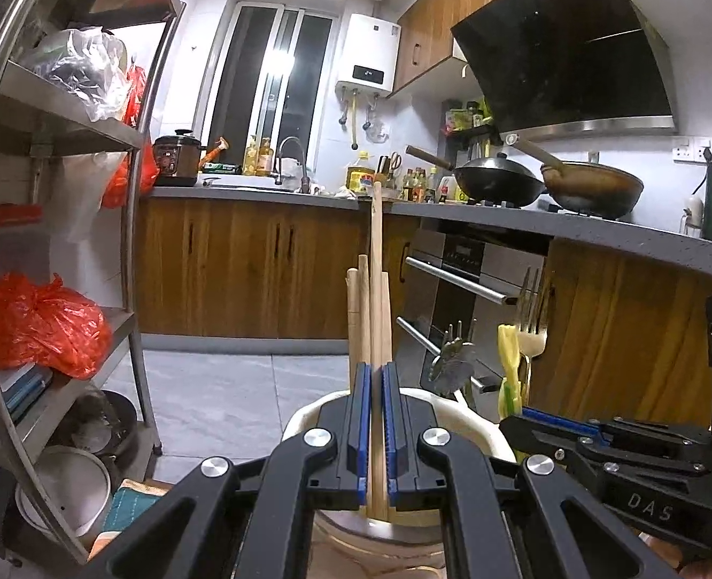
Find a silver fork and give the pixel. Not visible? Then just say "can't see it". x=453, y=358
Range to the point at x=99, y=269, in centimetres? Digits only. 104.8
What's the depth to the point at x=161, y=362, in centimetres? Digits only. 133.2
